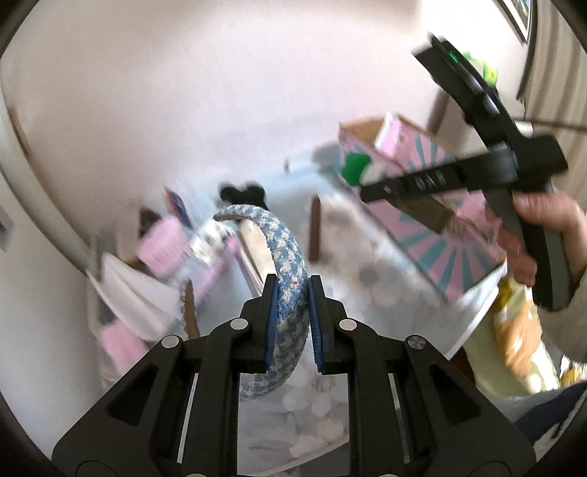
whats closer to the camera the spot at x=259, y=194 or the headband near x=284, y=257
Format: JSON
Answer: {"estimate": "headband near x=284, y=257"}
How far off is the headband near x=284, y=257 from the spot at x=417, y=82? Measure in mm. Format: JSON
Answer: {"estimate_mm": 557}
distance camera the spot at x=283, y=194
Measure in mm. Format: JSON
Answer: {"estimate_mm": 408}
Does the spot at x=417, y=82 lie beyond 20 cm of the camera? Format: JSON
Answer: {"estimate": true}
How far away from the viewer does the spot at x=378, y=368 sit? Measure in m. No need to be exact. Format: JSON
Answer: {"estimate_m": 0.06}
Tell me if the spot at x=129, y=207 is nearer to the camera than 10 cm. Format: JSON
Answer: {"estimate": false}
